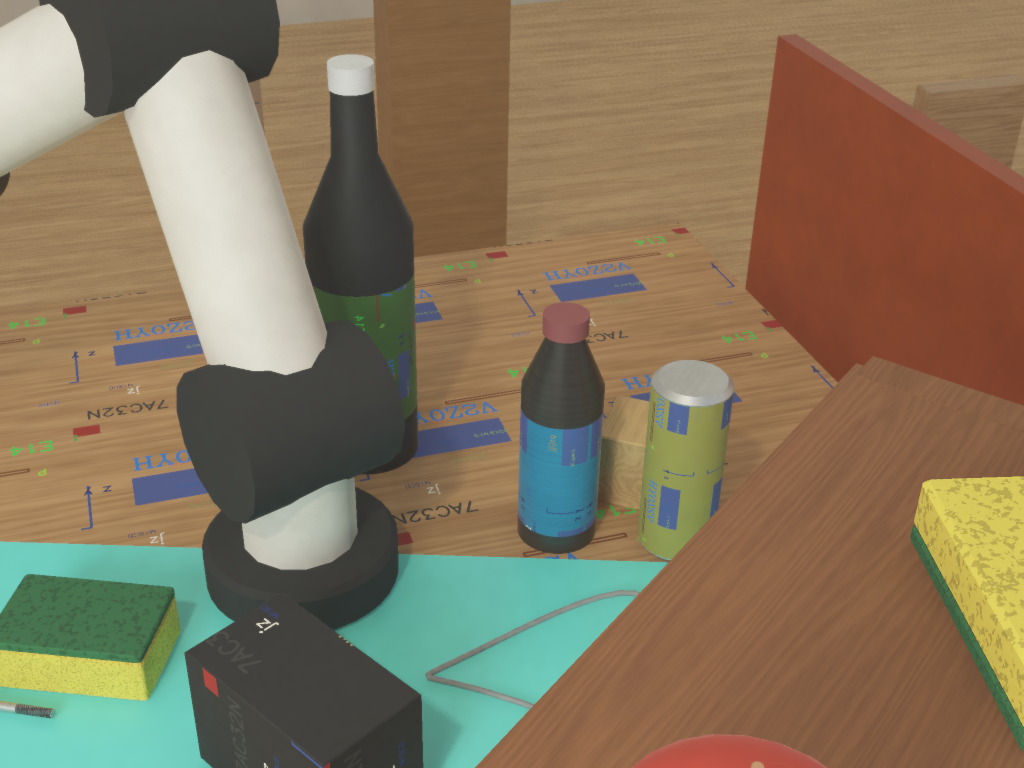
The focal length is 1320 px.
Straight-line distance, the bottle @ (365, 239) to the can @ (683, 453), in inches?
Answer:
approx. 9.9 inches
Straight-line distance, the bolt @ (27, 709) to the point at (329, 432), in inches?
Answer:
approx. 9.3 inches
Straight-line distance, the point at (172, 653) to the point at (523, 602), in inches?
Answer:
approx. 8.8 inches
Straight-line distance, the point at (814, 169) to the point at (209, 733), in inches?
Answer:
approx. 31.9 inches
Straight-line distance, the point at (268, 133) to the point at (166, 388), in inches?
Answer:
approx. 96.7 inches
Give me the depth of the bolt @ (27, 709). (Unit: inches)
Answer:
approx. 30.2 inches
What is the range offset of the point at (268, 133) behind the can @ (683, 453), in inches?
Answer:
approx. 101.0 inches
